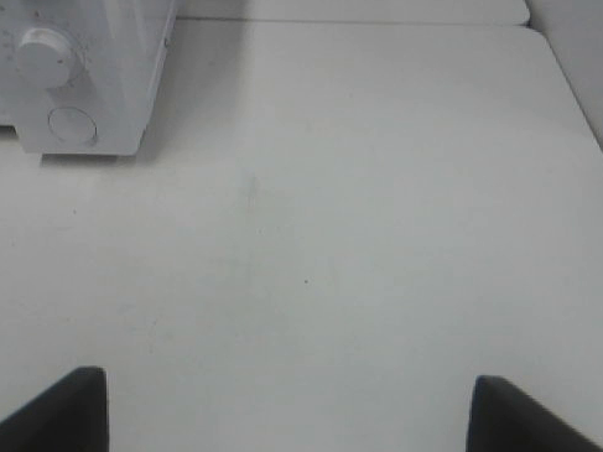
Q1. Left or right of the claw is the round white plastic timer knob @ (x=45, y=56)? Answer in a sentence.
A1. Relative to the gripper, the round white plastic timer knob @ (x=45, y=56) is on the left.

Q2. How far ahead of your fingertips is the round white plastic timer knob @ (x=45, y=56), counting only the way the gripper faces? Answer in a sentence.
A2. The approach-axis offset between the TCP and the round white plastic timer knob @ (x=45, y=56) is 33.7 centimetres.

